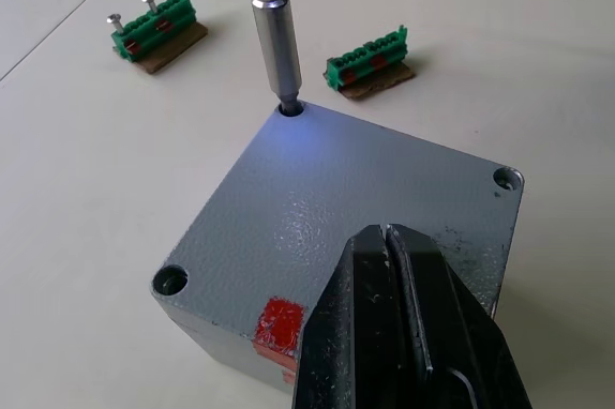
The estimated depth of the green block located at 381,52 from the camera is 21 cm.
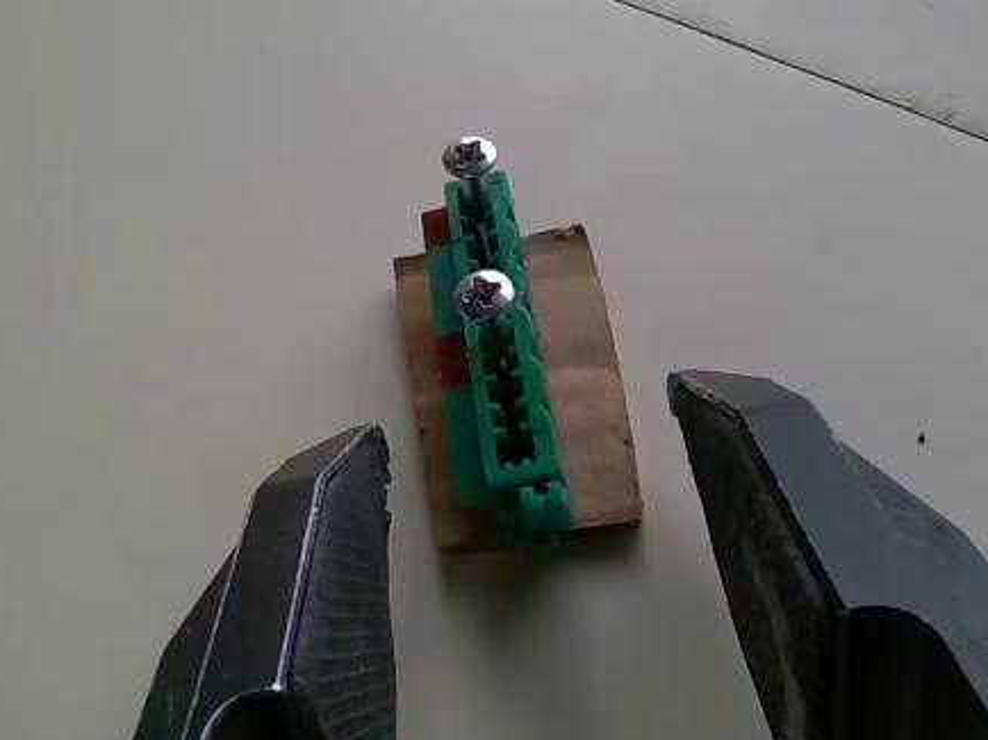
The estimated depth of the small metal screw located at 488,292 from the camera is 10 cm.
